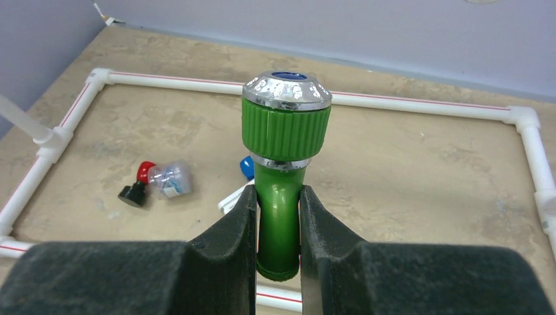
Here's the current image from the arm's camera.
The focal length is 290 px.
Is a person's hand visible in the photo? No, no hand is visible.
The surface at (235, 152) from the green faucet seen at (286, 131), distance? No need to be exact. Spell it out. forty-three centimetres
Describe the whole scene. Two dark gripper fingers hold a green object with a ribbed upper part and a shiny silver top. Behind it, a frame of white pipes lies on a tan floor next to pale walls. A few small items are on the floor inside the frame, including a clear plastic one and some red, black and blue ones.
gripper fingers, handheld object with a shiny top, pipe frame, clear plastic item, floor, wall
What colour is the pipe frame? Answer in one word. White
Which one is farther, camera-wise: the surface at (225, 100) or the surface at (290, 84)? the surface at (225, 100)
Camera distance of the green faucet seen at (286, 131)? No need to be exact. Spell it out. eleven centimetres
